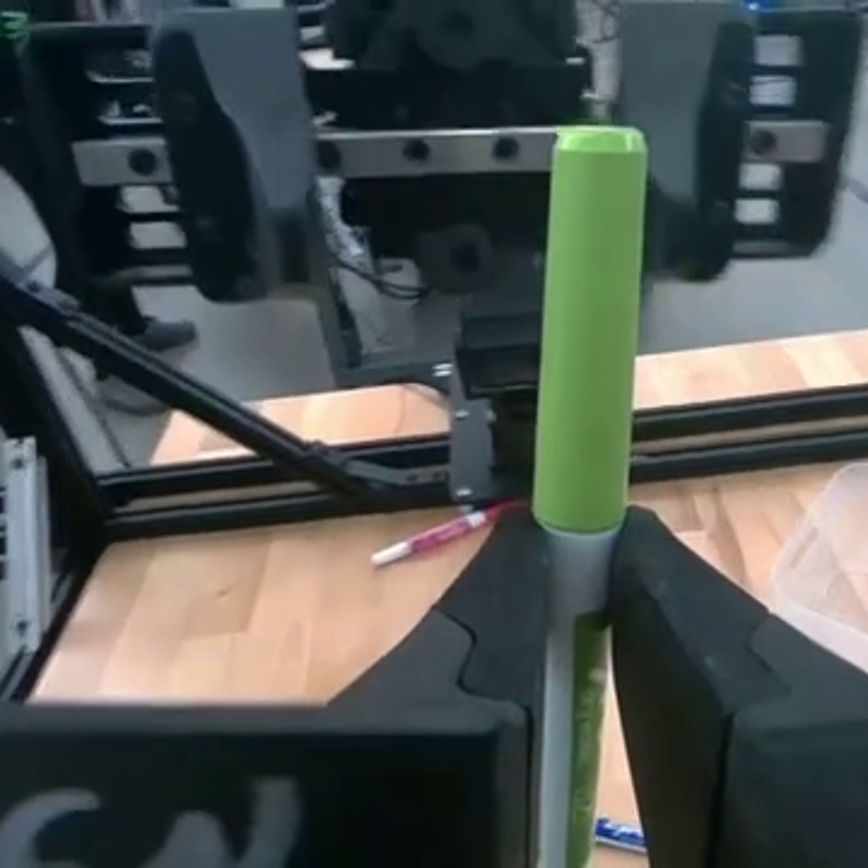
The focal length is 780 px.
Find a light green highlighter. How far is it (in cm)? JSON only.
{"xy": [599, 157], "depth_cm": 8.5}
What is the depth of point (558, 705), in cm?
10.3
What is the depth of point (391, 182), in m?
0.190
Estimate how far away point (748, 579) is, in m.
0.537
